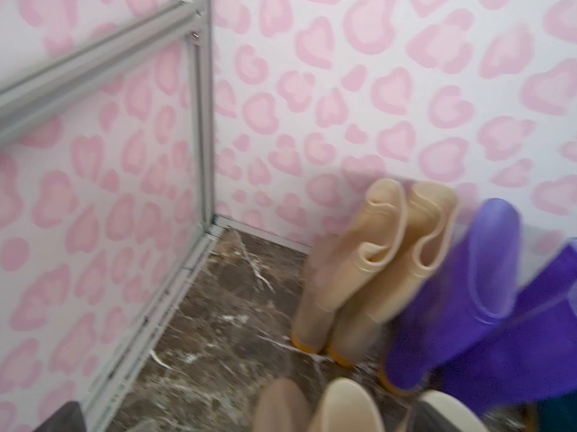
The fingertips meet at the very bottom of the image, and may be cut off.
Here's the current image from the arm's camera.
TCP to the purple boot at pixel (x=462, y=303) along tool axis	192 millimeters
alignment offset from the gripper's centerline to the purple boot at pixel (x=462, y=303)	Right: 212 millimeters; down: 113 millimeters
